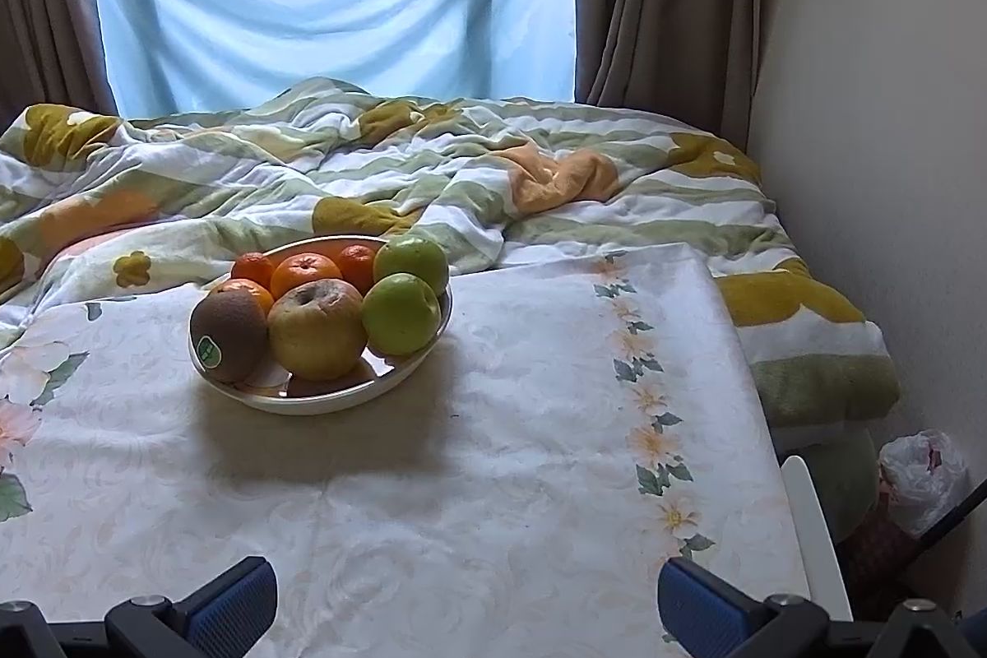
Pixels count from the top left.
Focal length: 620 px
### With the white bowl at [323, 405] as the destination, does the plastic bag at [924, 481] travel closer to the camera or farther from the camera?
Closer.

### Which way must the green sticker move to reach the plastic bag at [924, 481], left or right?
Right.

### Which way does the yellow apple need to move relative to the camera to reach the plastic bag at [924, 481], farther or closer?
Farther.

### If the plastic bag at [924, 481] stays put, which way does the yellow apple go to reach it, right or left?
Right.

